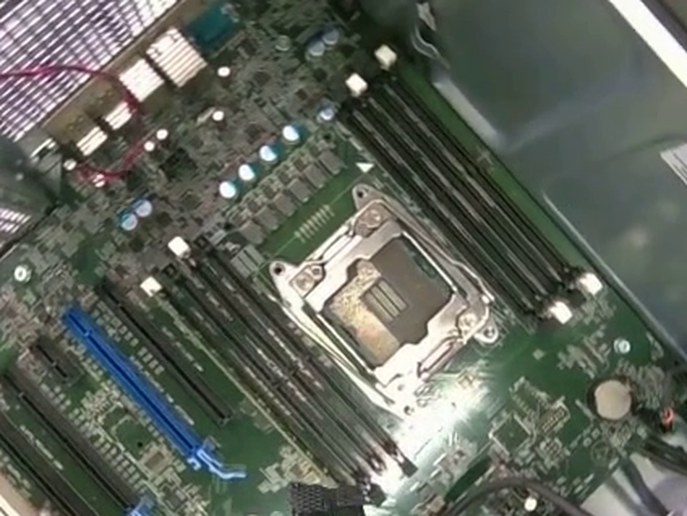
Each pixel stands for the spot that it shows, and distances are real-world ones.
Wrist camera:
Point (x=613, y=242) and point (x=213, y=52) are 214 mm apart.
Measured from the camera, point (x=613, y=242) is 308 mm away.
Point (x=255, y=317) and point (x=135, y=305) are 59 mm apart.
The 3D distance between point (x=316, y=20) and point (x=193, y=153) comes to 92 mm.
Point (x=213, y=52) appears at a camera distance of 316 mm.
The image puts point (x=647, y=343) at a depth of 339 mm.
